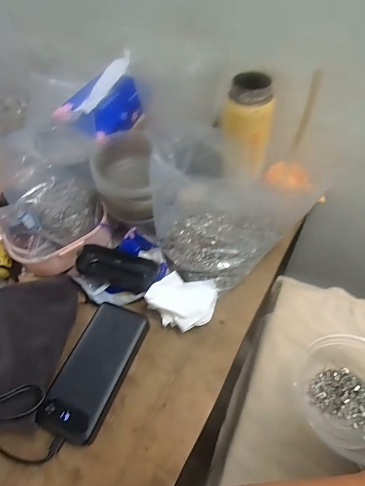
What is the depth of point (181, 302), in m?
0.403
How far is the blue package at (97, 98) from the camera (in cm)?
47.3
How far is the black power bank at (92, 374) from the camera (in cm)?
38.9
